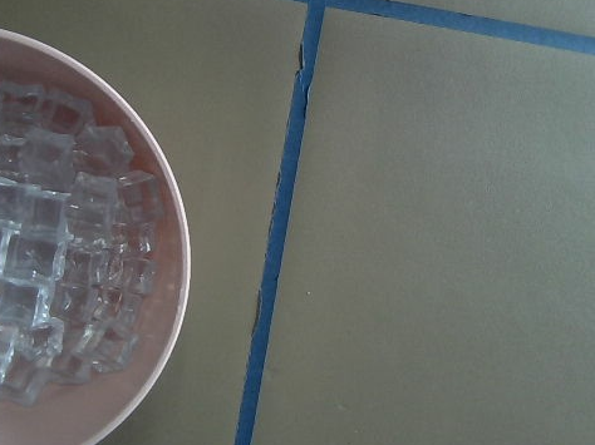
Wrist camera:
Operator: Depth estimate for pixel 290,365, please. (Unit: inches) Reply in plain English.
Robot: In camera coordinates, pixel 290,365 has a depth of 14.3 in.
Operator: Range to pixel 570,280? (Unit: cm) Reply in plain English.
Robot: Pixel 570,280 appears at a camera distance of 37.4 cm.
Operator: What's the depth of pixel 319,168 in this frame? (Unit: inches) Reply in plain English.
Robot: In camera coordinates, pixel 319,168 has a depth of 13.8 in.
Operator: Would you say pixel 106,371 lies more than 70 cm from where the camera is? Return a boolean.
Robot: false
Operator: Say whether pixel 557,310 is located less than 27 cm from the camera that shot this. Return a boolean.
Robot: false
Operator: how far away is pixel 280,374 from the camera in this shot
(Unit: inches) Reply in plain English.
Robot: The estimated depth of pixel 280,374 from the camera is 14.3 in.
